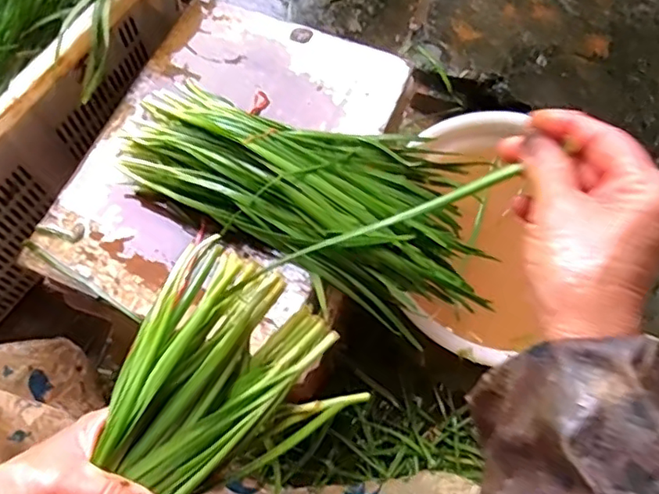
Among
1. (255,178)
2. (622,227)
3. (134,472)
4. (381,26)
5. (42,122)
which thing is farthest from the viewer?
(381,26)

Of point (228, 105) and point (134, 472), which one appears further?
point (228, 105)

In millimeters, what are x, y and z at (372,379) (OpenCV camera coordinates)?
(64, 197, 872)

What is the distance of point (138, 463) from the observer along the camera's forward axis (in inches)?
13.56

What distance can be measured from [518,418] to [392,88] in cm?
53.5

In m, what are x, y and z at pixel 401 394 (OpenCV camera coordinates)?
(0.105, 0.214, 0.853)

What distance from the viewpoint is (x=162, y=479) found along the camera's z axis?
344mm

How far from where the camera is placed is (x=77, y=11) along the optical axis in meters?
0.666

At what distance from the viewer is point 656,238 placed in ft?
0.852

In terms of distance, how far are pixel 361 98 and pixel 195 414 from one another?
1.578 ft

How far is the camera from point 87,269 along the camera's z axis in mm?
642

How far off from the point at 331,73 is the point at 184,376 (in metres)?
0.491

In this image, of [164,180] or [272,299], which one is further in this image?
[164,180]

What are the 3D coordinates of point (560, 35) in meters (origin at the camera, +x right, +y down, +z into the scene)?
(0.444, -0.406, 1.128)

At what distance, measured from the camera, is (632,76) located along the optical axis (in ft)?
3.644

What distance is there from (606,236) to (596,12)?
41.99 inches

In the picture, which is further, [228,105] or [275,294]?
[228,105]

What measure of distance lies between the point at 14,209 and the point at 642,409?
754 millimetres

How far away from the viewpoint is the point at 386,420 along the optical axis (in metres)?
0.837

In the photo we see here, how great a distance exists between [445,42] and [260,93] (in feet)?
1.746

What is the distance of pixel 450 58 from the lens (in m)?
1.083

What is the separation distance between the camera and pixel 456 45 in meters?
1.096

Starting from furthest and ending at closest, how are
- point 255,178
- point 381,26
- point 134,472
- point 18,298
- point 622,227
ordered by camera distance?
point 381,26 > point 18,298 > point 255,178 > point 134,472 > point 622,227
